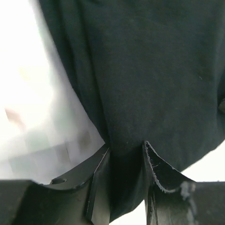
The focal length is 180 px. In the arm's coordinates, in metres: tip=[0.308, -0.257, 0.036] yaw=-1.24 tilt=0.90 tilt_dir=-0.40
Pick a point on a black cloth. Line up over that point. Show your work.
Black cloth: at (163, 70)
Where the gripper would land: (128, 144)
Gap right in the image ≈ 0.042 m
Gap up in the image ≈ 0.057 m
Image right, in the arm's axes = (cos(yaw), sin(yaw)) = (cos(-1.24), sin(-1.24)) = (0.325, -0.946)
Image up, in the arm's axes = (-sin(yaw), cos(yaw)) = (0.946, 0.325)
Move = gap right * image right + gap up * image up = 0.042 * (0.325, -0.946) + 0.057 * (0.946, 0.325) = (0.068, -0.021) m
New position = tip + move = (0.308, -0.257) + (0.068, -0.021) = (0.376, -0.278) m
Length of the move = sqrt(0.068^2 + (-0.021)^2) = 0.071 m
Already lined up (within 0.02 m)? 0.071 >= 0.02, so no
